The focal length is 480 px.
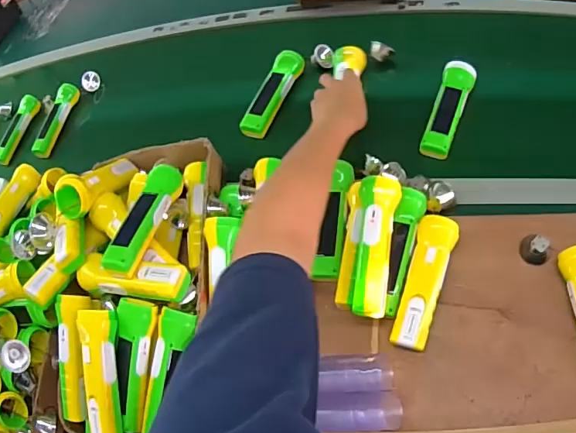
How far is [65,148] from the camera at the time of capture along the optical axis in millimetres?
948

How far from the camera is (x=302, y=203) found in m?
0.440

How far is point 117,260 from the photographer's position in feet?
1.740

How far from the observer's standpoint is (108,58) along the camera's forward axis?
1048 mm

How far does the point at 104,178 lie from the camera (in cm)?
63.8

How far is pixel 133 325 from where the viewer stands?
0.540 metres

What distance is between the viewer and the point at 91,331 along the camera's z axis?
51.5 cm

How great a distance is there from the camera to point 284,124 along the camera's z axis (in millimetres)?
832

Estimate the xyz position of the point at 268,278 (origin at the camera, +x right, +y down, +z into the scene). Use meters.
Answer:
(-0.014, 0.042, 0.324)

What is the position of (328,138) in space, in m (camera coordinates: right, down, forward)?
(0.046, -0.091, 0.552)

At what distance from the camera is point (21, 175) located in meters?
0.715
